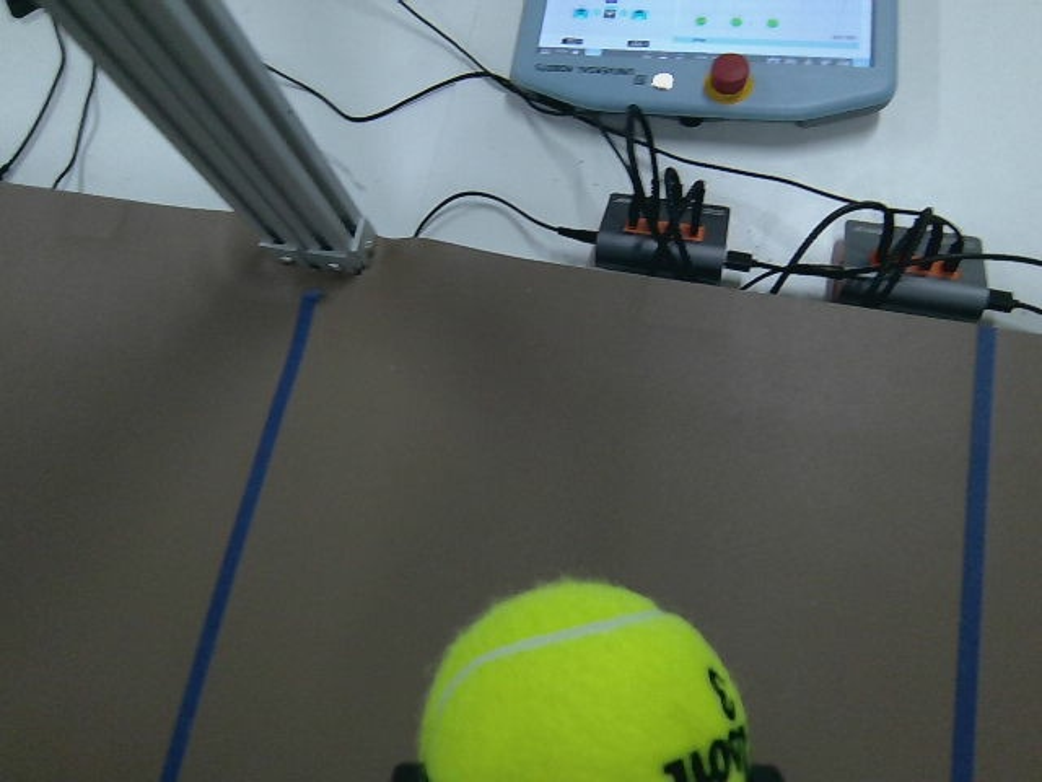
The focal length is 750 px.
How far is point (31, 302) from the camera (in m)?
0.520
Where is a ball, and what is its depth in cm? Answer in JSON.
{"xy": [577, 683], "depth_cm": 11.8}
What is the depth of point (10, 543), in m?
0.466
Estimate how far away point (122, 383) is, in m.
0.490
